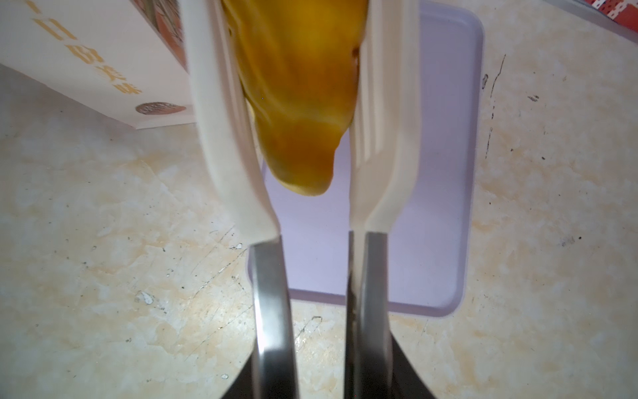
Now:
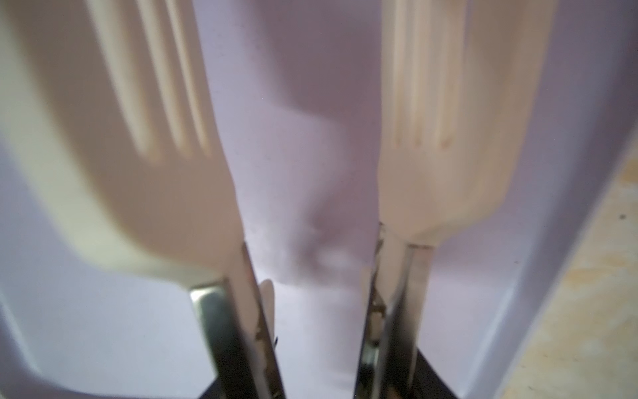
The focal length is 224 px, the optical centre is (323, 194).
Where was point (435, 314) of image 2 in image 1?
[430, 242]
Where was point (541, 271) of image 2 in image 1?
[465, 220]
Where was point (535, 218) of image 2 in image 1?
[458, 200]
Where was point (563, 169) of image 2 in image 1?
[461, 183]
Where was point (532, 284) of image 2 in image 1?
[464, 226]
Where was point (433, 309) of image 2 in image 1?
[429, 239]
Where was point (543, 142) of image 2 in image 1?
[452, 174]
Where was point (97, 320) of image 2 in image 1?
[293, 238]
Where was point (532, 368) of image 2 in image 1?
[481, 282]
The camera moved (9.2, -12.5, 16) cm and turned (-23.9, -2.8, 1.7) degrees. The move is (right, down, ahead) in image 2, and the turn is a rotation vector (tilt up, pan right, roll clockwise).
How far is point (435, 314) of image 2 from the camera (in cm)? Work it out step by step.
Same point in image 1: (430, 242)
Lens distortion: small, but non-square pixels can throw off triangulation
Estimated depth ≈ 11.7 cm
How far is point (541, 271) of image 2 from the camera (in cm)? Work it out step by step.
Same point in image 1: (465, 220)
Lens distortion: small
With the camera's turn undone = (465, 220) rotated by (23.9, 2.8, -1.7) degrees = (487, 119)
Disparity in y = 119 - 271 = -152 px
Pixels from centre = 119 - 194 = -75 px
Depth = (focal length * move down - pixels from centre * move ahead) / disparity = (224 * (-12.5) - (-75) * 16) / (-152) = (-2800 - (-1200)) / (-152) = -1600 / (-152) = 10.5 cm
